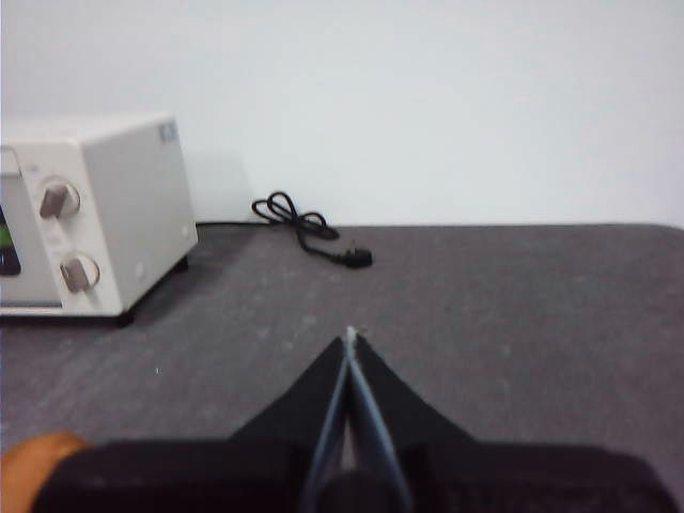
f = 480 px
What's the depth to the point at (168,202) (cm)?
59.5 centimeters
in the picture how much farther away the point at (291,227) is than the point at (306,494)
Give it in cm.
73.1 centimeters
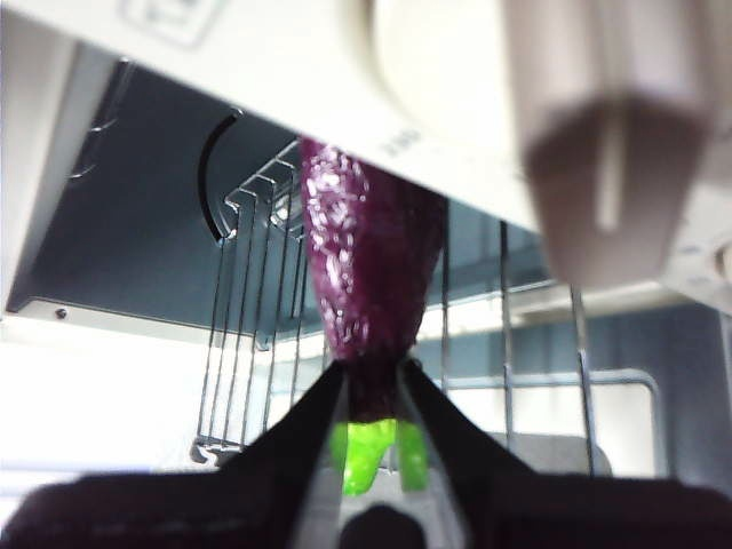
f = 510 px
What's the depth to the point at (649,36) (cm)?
4.4 centimeters
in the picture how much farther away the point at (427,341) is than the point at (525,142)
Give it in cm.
16.5 centimeters
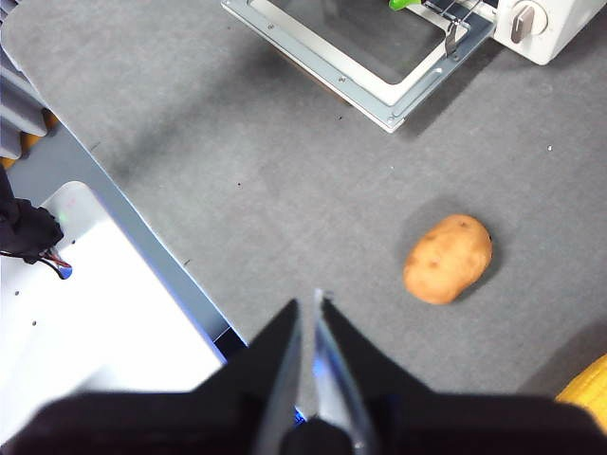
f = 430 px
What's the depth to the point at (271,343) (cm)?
9.8 centimeters
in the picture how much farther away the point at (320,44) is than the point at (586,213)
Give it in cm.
7.2 centimeters
